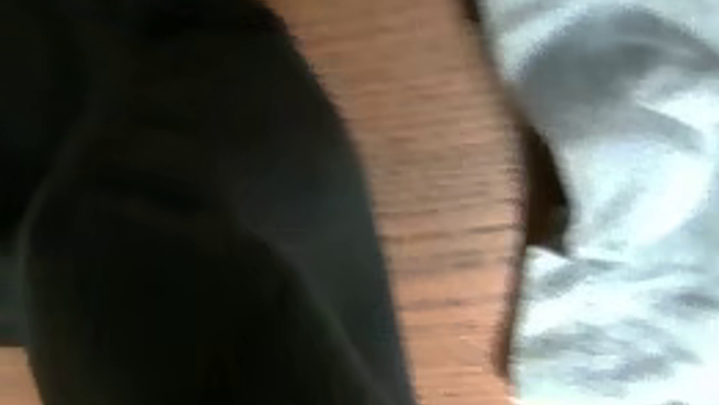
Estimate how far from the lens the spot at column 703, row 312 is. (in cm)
From the viewpoint of this photo, the spot at column 703, row 312 is 21.5 cm away.
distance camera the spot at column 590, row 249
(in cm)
The spot at column 590, row 249 lies at roughly 20.4 cm from the camera.
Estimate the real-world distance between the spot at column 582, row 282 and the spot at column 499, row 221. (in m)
The straight-line distance between the spot at column 582, row 282 and the spot at column 499, row 221 is 0.023 m.
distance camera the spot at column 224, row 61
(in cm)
The range from the camera to the spot at column 224, row 61 is 17.2 cm.
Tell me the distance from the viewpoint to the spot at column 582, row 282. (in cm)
The z-distance from the camera to the spot at column 582, row 282 is 21.0 cm.
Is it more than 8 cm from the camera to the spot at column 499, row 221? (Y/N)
Y.
